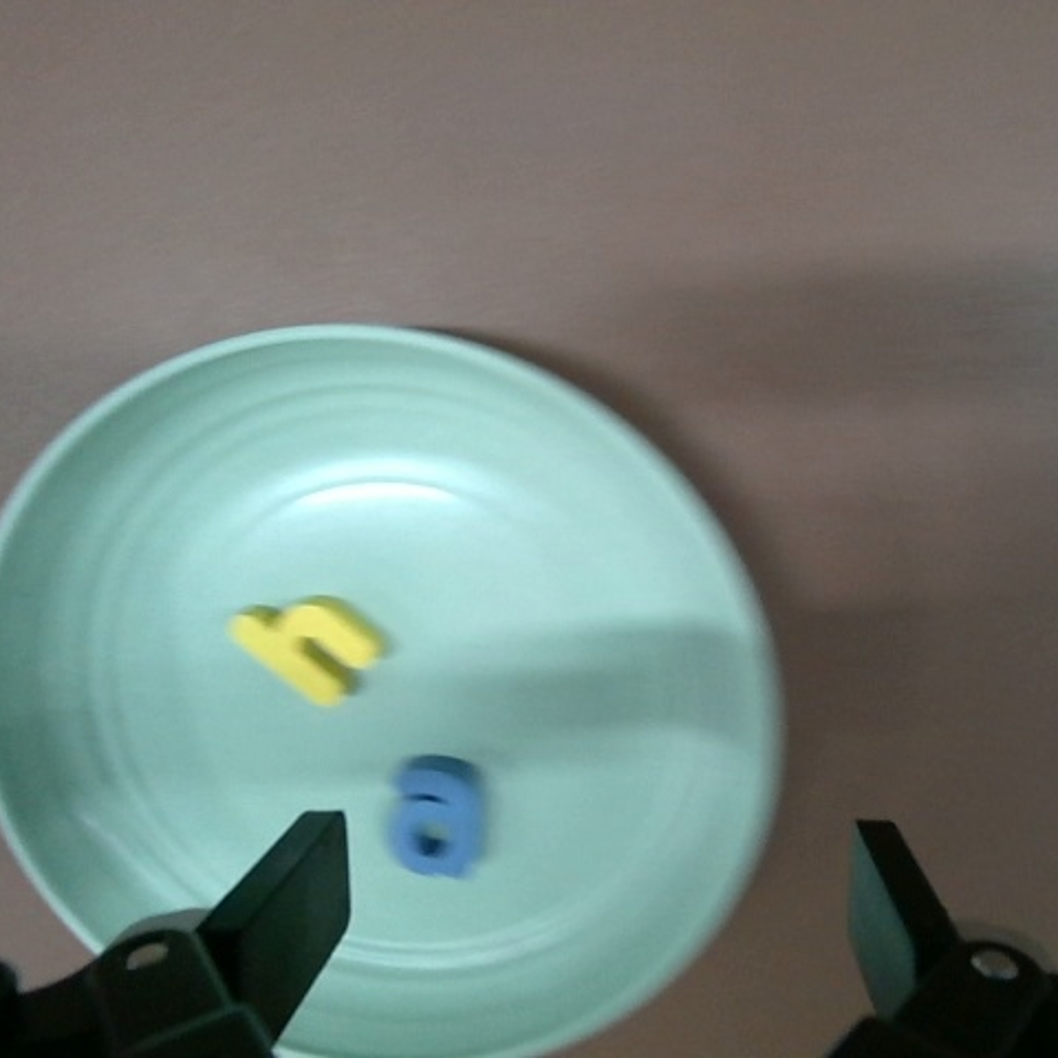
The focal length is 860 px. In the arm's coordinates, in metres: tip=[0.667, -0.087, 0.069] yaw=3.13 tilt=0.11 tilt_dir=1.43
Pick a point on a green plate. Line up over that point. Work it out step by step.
Green plate: pixel (671, 552)
Going straight down, the gripper lands at: (619, 722)
Gap right in the picture ≈ 0.015 m
Gap up in the picture ≈ 0.049 m
Picture right, in the arm's axes = (cos(yaw), sin(yaw)) = (cos(3.13), sin(3.13)) = (-1.000, 0.012)
Picture up, in the arm's axes = (-sin(yaw), cos(yaw)) = (-0.012, -1.000)
Move = gap right × picture right + gap up × picture up = 0.015 × (-1.000, 0.012) + 0.049 × (-0.012, -1.000) = (-0.016, -0.049) m
New position = tip + move = (0.667, -0.087) + (-0.016, -0.049) = (0.651, -0.136) m
Length of the move = √((-0.016)² + (-0.049)²) = 0.052 m
Lined up already (within 0.02 m)? 0.052 ≥ 0.02, so no
